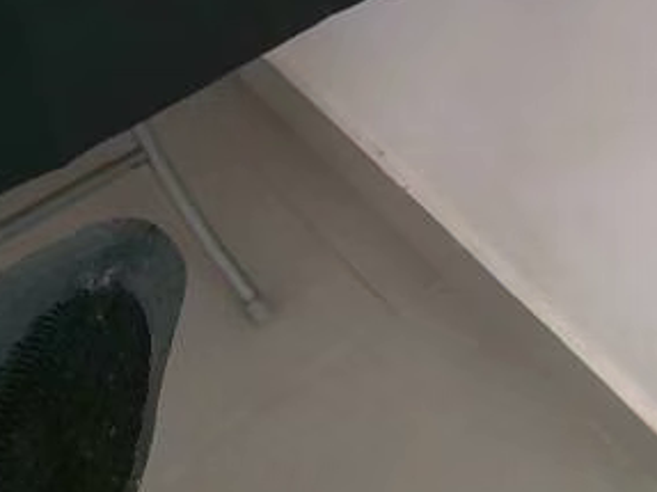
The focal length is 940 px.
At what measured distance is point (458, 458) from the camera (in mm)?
876

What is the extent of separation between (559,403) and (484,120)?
0.953 feet

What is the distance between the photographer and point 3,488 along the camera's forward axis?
0.227 ft

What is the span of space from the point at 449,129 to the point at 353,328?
8.49 inches

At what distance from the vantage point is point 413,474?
2.851ft

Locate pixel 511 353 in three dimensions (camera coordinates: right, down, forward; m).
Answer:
(0.184, 0.107, 0.924)

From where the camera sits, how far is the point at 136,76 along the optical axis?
30.7cm

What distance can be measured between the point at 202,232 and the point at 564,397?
1.273ft

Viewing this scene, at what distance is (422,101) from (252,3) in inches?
22.45

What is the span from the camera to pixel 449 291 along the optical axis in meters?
0.947

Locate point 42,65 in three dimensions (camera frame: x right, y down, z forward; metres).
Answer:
(-0.084, -0.054, 0.277)

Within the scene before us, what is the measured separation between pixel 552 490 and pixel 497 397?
0.321 ft

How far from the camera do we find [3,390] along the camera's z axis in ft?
0.237

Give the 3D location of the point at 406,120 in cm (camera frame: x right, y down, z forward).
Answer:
(7.8, -12.4, 91.0)

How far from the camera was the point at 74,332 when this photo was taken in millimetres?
80

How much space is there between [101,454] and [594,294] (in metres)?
0.824

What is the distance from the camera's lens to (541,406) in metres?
0.904

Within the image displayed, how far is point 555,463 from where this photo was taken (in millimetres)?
881
